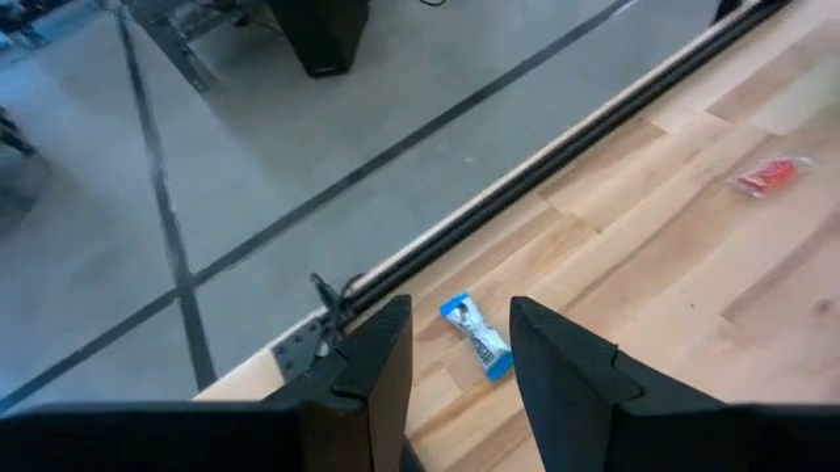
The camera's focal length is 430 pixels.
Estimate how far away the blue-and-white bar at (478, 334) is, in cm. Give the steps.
True size ≈ 9.2 cm
Edge pixels: (452, 298), (507, 373)
Size in pixels = √((507 − 452)² + (373 − 298)²) = 93 px
Depth = focal length × true size / size in pixels = 430 × 9.2 / 93 = 42.5 cm
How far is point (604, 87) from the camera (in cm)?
175.1
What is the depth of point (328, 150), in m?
2.01
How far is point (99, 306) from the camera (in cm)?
184.4
